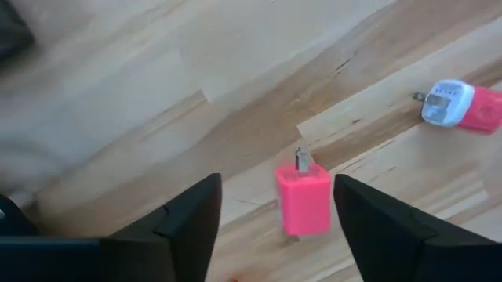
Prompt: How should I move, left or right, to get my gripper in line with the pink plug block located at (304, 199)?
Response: right

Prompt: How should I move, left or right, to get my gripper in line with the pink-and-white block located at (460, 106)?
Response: right

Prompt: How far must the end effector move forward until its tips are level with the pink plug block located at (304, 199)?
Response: ~4.8 cm

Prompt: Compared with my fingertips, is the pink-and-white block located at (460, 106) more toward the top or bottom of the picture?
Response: top

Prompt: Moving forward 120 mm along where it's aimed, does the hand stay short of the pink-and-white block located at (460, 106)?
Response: no

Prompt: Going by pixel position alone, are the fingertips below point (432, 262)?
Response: no

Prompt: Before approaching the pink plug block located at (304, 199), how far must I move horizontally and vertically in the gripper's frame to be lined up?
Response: right: 2.4 cm, down: 3.6 cm

